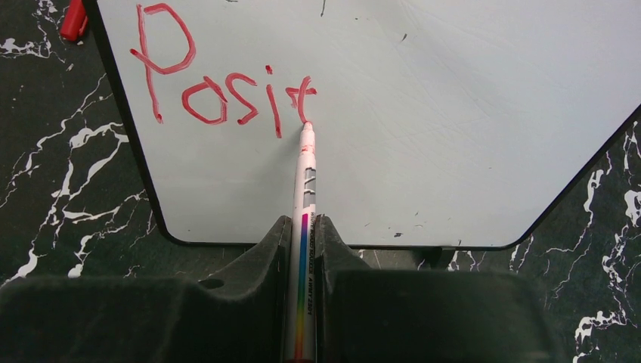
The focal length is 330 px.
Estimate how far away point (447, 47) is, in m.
0.161
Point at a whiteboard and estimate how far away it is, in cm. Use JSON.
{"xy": [463, 97], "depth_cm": 18.2}
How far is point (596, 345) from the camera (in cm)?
32.4
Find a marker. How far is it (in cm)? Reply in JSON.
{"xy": [301, 348], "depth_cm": 10.0}
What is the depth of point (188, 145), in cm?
19.1
